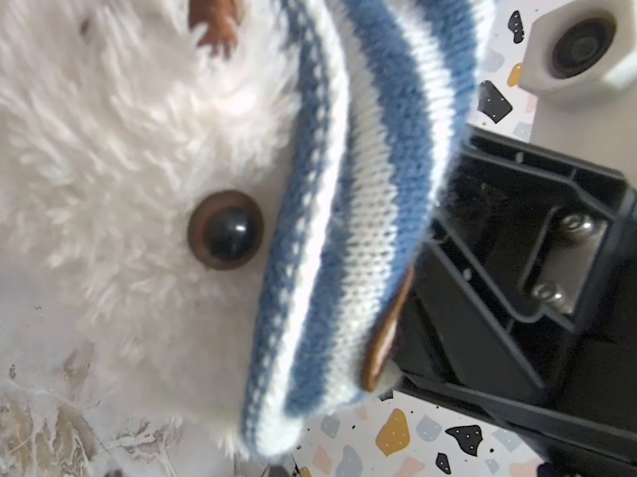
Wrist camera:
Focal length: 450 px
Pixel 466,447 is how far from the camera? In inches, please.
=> 27.7
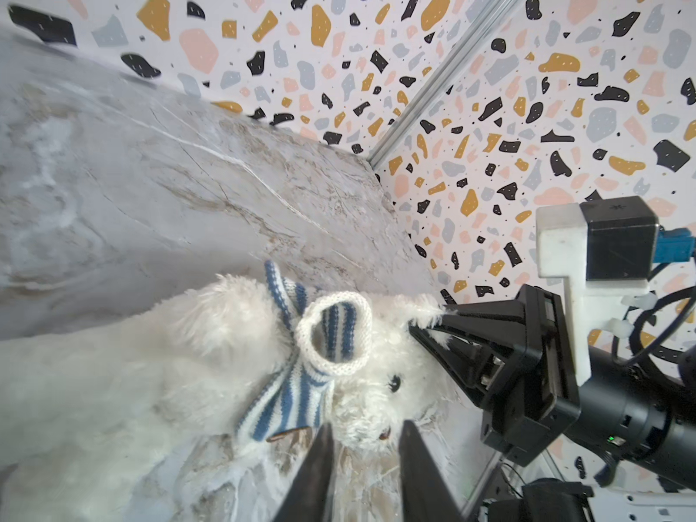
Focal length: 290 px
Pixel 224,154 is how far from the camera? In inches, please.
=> 19.4
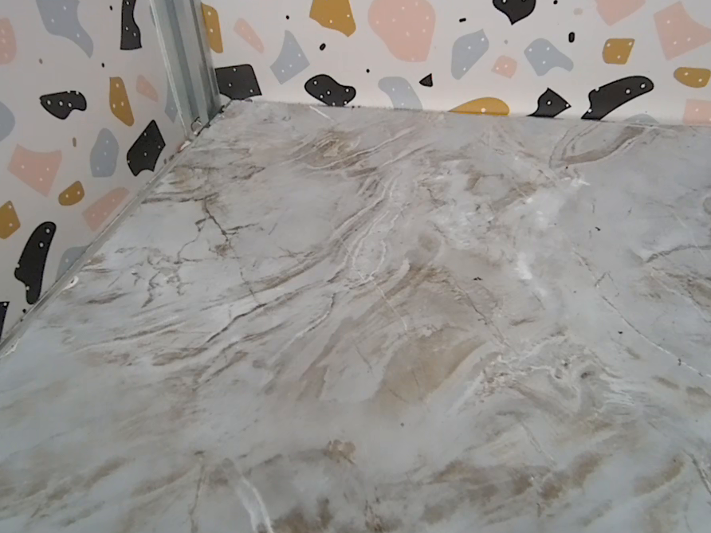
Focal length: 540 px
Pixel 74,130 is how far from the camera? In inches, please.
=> 15.6
